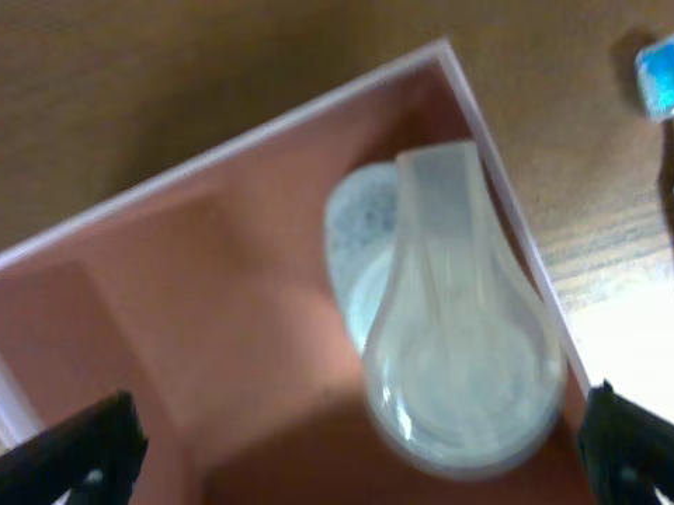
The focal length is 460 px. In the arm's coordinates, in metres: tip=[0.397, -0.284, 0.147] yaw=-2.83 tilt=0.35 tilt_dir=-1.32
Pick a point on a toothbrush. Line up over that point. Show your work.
Toothbrush: at (667, 61)
Going straight down, the gripper lands at: (357, 287)
Gap right in the image ≈ 0.152 m
Gap up in the image ≈ 0.118 m
Image right, in the arm's axes = (cos(yaw), sin(yaw)) = (cos(-2.83), sin(-2.83)) = (-0.952, -0.307)
Image up, in the arm's axes = (-sin(yaw), cos(yaw)) = (0.307, -0.952)
Move = gap right · image right + gap up · image up = 0.152 · (-0.952, -0.307) + 0.118 · (0.307, -0.952) = (-0.108, -0.159) m
Target = tip + move = (0.397, -0.284) + (-0.108, -0.159) = (0.289, -0.443) m
Length of the move = √((-0.108)² + (-0.159)²) = 0.192 m
Lined up before the move (within 0.02 m)? 0.192 ≥ 0.02, so no
